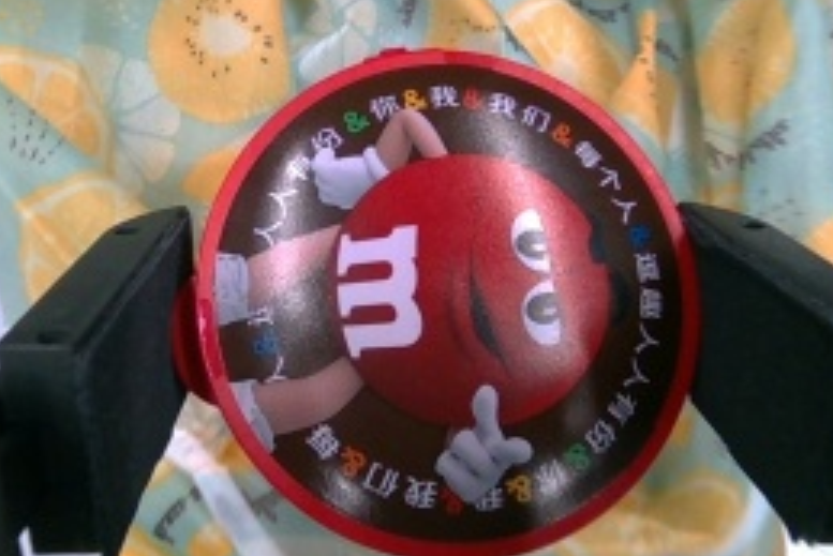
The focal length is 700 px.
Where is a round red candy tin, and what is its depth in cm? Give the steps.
Pixel: (445, 271)
Endpoints: (201, 306), (693, 306)
Size in pixels = 693 − 201 = 492 px
True size ≈ 6.1 cm
Distance = focal length × true size ÷ size in pixels = 700 × 6.1 ÷ 492 = 8.7 cm
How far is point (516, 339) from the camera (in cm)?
8.5
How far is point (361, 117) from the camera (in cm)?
8.8
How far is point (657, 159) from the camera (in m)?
0.20
